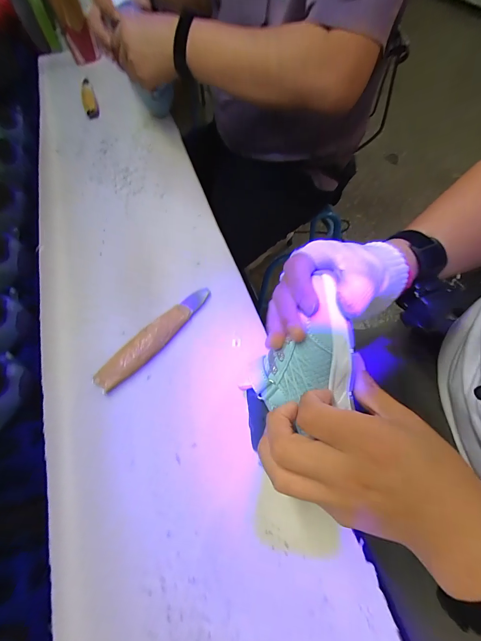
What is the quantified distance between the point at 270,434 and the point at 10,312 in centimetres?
41.3

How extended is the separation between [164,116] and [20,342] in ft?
1.70

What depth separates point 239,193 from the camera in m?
0.72

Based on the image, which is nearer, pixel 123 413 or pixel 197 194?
pixel 123 413

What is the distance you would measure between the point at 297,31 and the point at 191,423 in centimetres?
48.9

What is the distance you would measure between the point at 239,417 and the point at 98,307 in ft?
0.77

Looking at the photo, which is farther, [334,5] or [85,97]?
[85,97]

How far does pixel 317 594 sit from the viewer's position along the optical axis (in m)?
0.24

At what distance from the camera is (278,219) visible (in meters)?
0.76

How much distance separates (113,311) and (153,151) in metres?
0.35

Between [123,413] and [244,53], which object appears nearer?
[123,413]

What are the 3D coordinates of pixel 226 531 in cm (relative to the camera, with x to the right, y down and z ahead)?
(-1.3, 18.6, 26.1)

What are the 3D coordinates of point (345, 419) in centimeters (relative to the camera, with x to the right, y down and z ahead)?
(6.9, 6.5, 19.4)

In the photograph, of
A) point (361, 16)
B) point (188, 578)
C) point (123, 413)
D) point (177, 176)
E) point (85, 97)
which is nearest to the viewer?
point (188, 578)

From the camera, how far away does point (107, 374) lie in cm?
32.0

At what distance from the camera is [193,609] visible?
0.24m

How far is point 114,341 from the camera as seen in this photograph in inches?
14.23

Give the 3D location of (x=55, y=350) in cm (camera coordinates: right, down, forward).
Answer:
(-22.0, 3.6, 35.1)

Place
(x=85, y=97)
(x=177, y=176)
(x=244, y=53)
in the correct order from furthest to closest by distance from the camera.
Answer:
(x=85, y=97), (x=177, y=176), (x=244, y=53)

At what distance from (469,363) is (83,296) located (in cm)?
46.8

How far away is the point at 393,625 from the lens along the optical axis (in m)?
0.23

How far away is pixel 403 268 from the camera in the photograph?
0.28m

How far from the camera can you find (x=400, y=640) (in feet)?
0.74
